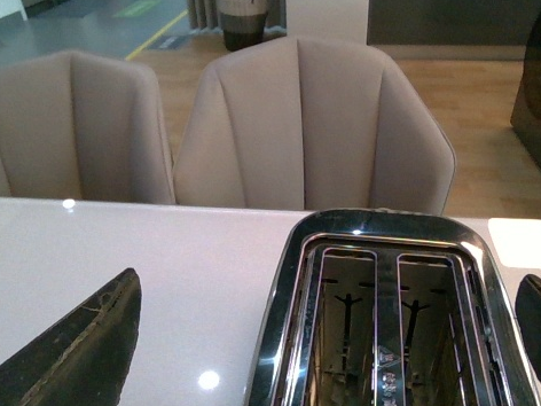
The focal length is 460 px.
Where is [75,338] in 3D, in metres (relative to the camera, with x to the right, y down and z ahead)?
(-0.032, 0.022, 0.077)

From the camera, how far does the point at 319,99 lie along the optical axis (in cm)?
85.0

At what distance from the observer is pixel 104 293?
9.0 centimetres

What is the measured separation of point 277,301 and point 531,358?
0.21 meters

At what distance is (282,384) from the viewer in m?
0.25

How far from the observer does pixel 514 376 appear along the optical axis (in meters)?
0.24

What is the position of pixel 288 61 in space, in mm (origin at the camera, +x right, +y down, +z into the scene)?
(33, -263, 836)

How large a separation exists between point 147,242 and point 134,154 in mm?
202

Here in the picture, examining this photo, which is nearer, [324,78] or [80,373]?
[80,373]

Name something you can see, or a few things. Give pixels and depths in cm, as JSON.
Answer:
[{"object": "toaster", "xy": [383, 362], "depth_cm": 25.6}]

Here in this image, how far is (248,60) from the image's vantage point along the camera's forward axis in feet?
2.69

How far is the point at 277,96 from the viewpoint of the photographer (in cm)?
84.3

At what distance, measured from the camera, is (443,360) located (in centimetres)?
34.4

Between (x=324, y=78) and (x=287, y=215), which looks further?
(x=324, y=78)

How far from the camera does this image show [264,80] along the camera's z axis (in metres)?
0.83

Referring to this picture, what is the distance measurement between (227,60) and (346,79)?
0.22 meters

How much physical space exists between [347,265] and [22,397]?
28.8 centimetres
